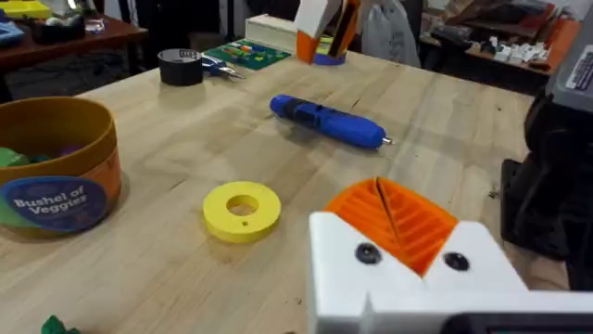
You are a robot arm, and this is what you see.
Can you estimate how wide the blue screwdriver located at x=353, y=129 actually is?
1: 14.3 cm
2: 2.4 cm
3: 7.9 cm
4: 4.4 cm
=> 4
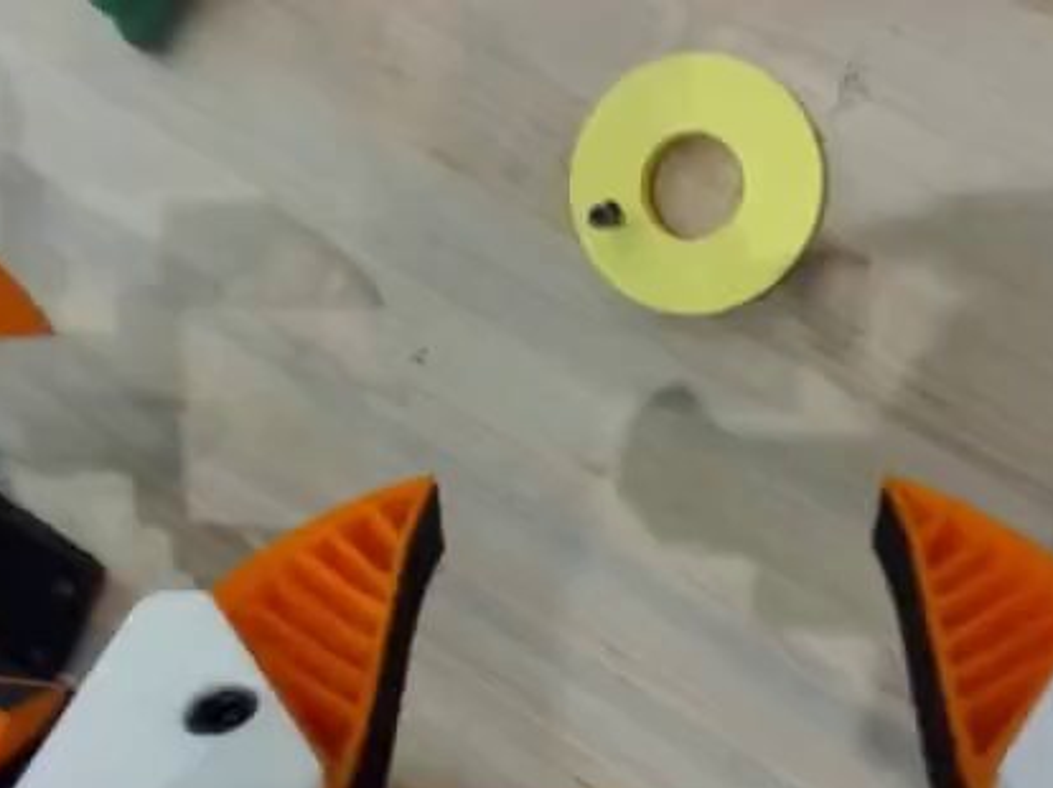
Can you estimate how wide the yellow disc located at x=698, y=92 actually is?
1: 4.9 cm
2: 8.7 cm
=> 2
